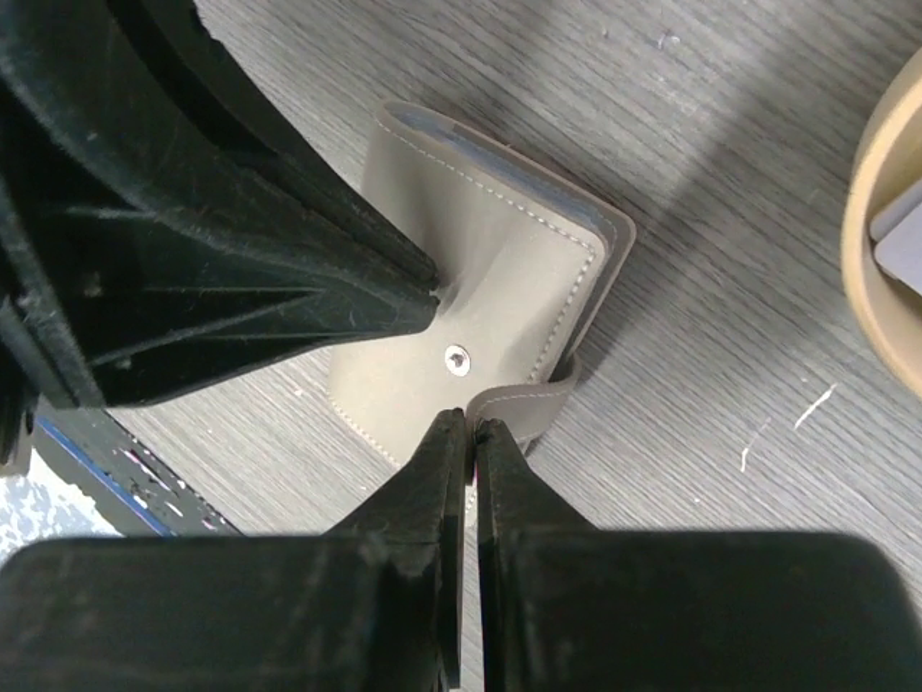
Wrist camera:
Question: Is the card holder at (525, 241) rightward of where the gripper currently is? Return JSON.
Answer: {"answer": true}

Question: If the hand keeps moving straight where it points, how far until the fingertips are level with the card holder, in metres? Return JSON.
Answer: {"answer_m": 0.033}

